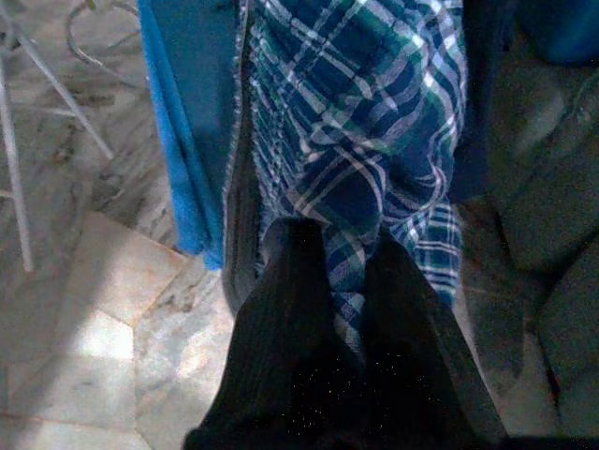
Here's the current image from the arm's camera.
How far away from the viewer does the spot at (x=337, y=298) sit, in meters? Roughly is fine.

About 0.06 meters.

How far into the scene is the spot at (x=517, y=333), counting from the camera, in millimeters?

About 817 millimeters from the camera.

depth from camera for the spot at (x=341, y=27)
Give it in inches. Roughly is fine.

3 inches, roughly.

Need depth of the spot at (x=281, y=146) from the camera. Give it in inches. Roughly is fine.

Somewhere near 3 inches.

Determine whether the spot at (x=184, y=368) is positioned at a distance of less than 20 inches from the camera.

No

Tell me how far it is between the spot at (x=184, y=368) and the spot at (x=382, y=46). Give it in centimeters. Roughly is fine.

That's roughly 80 centimeters.

